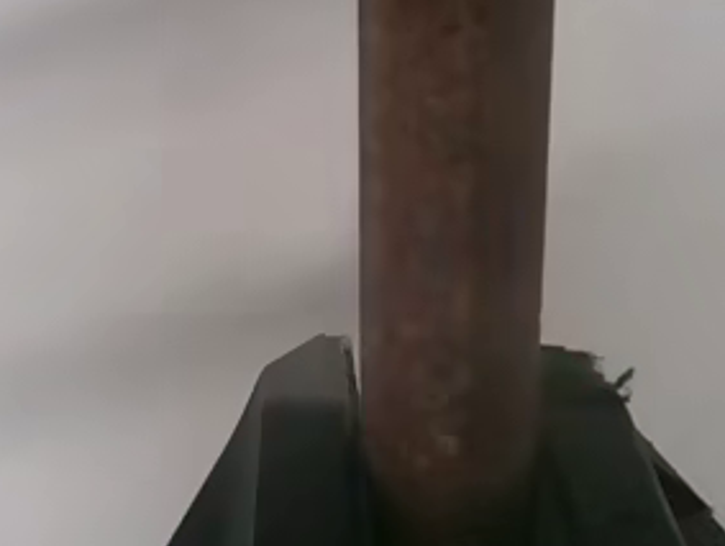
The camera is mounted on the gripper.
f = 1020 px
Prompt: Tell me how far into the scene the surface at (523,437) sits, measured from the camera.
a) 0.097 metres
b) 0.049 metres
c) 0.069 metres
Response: c) 0.069 metres

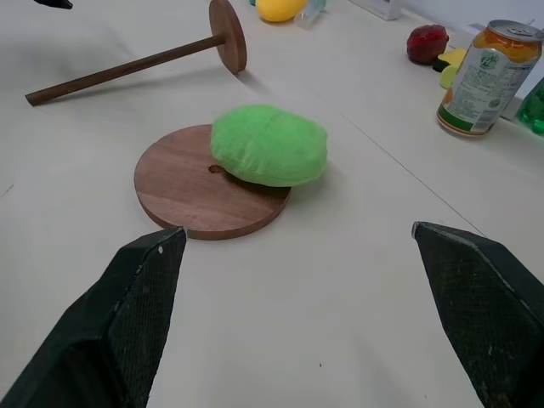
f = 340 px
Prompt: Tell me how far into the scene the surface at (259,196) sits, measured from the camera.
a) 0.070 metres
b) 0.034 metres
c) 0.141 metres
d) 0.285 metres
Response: d) 0.285 metres

